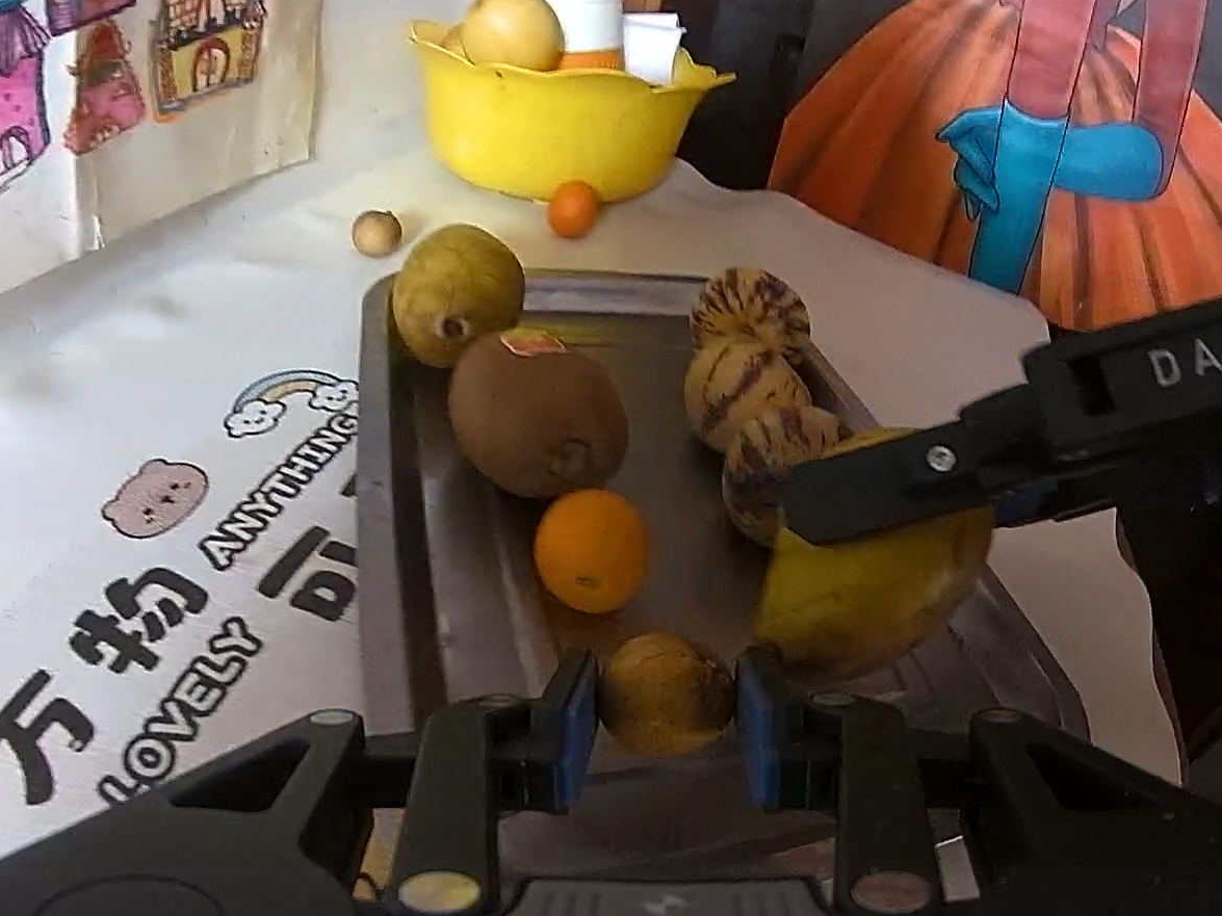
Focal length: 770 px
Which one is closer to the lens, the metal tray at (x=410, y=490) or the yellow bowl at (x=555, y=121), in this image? The metal tray
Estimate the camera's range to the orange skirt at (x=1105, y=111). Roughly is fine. 64 cm
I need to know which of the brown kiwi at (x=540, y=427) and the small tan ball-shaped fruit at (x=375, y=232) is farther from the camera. The small tan ball-shaped fruit
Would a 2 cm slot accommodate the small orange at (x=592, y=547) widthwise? No
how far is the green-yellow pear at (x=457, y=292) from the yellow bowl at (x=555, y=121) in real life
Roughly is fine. 19 cm
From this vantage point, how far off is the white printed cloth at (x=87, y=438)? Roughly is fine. 22 cm
